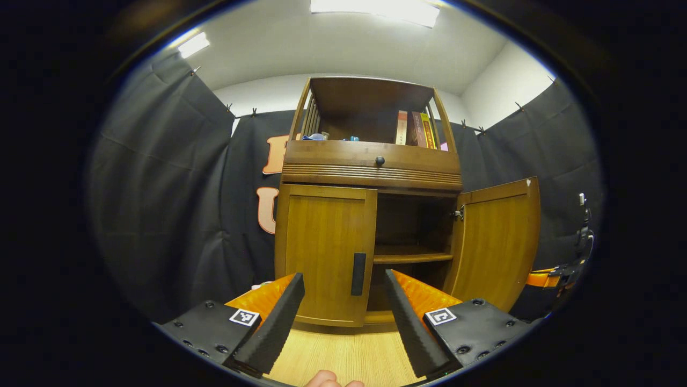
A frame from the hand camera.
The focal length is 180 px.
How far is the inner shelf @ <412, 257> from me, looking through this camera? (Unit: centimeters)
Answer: 49.8 cm
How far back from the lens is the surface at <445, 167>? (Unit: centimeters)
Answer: 48.8 cm
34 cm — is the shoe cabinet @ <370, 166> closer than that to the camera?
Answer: No
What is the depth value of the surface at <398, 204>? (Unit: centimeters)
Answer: 88.8 cm
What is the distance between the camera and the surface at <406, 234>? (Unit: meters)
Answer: 0.855 m
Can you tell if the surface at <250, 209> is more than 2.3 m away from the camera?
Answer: No
